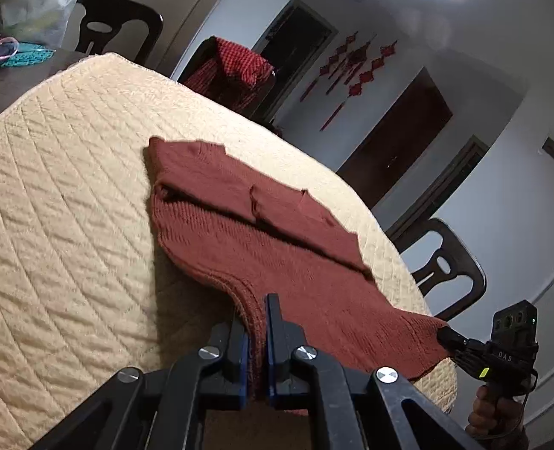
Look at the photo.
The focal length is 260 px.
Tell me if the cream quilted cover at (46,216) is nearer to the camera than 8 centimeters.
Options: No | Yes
No
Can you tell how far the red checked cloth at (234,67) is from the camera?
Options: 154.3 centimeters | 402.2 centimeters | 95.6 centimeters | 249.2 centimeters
95.6 centimeters
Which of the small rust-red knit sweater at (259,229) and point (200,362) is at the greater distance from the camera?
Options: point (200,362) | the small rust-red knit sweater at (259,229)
the small rust-red knit sweater at (259,229)
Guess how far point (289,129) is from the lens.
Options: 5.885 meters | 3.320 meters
3.320 meters
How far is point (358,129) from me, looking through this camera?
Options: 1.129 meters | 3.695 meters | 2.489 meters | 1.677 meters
2.489 meters
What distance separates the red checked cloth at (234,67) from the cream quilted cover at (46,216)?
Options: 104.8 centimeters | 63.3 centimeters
104.8 centimeters
